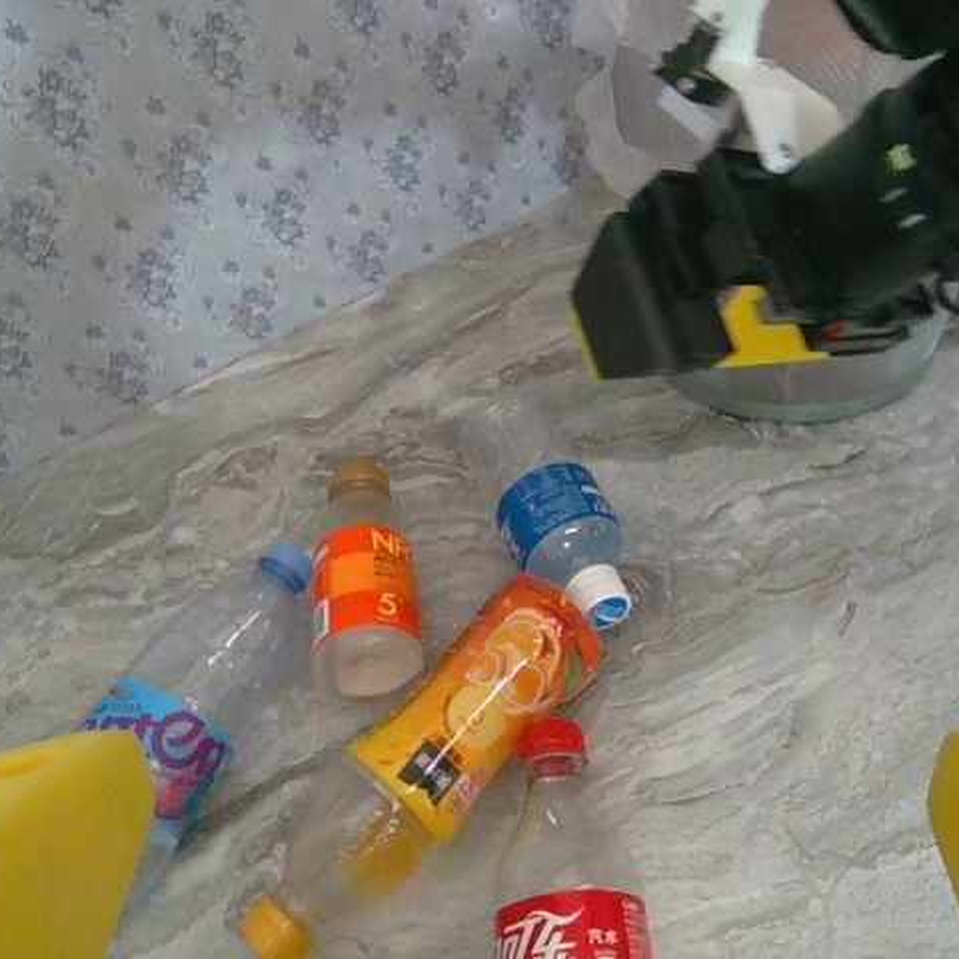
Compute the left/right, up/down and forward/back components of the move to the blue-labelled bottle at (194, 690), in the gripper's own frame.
The hand-frame displacement from the fingertips to the blue-labelled bottle at (194, 690) is 6.6 inches left, 7.4 inches down and 9.1 inches forward.
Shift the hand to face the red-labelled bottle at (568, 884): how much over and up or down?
Move the gripper 0.5 inches right and 8.0 inches down.
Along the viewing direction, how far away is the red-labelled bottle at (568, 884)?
Approximately 12.0 inches.
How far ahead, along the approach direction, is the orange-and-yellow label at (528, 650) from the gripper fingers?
Roughly 9.2 inches.
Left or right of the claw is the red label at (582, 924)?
Confirmed: right.
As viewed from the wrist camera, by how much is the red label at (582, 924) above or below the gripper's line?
Estimate: 7.9 inches down.
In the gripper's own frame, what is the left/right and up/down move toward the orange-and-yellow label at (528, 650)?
The sideways and vertical offset from the gripper's axis to the orange-and-yellow label at (528, 650) is 0.1 inches left and 6.4 inches down.
